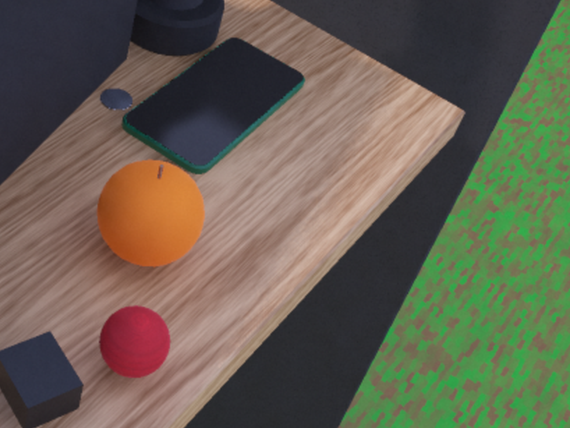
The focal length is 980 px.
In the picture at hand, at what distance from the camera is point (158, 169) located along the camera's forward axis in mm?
594

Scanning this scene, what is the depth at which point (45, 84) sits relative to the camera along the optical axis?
0.63 meters

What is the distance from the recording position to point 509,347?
190.4 cm

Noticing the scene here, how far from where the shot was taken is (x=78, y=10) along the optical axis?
24.60 inches

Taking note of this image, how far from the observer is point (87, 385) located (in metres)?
0.55

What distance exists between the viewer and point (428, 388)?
5.866 ft
